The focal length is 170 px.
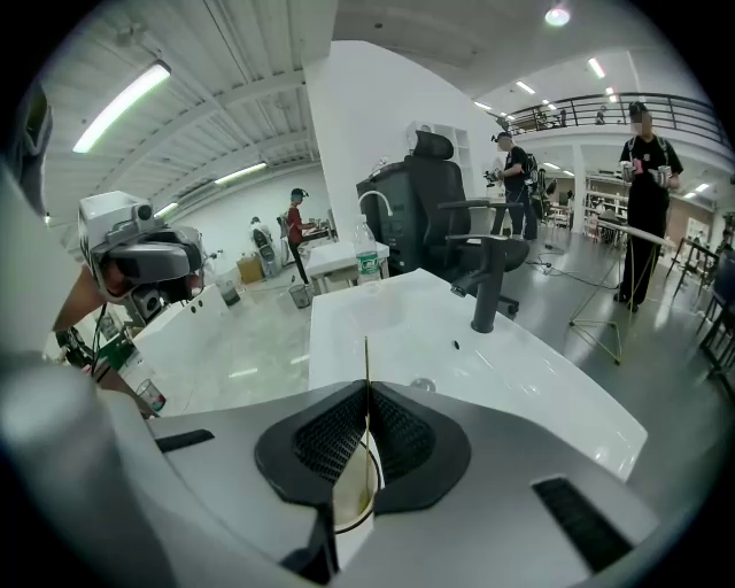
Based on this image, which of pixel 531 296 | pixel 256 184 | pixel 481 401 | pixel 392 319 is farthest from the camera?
pixel 256 184

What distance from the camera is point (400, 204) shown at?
1.23 metres

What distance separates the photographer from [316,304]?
527 mm

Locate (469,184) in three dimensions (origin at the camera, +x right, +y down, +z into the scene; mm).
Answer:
(1609, -1788, 2302)

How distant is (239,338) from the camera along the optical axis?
1816 mm

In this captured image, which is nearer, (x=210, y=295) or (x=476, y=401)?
(x=476, y=401)

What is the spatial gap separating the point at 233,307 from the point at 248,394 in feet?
7.35

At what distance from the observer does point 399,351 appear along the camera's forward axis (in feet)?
1.03

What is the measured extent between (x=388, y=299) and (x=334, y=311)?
156 mm

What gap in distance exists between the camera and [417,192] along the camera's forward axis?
0.88m

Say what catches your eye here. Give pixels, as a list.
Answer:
- thin spoon handle [366,366]

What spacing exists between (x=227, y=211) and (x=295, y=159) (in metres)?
2.19

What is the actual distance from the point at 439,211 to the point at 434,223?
0.255 feet

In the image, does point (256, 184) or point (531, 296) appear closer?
point (531, 296)

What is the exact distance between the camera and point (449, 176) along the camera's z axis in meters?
0.96

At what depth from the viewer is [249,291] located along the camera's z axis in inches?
129.35

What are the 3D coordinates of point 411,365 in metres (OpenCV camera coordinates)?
(0.072, 0.122, 0.280)

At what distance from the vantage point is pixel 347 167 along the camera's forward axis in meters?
1.33
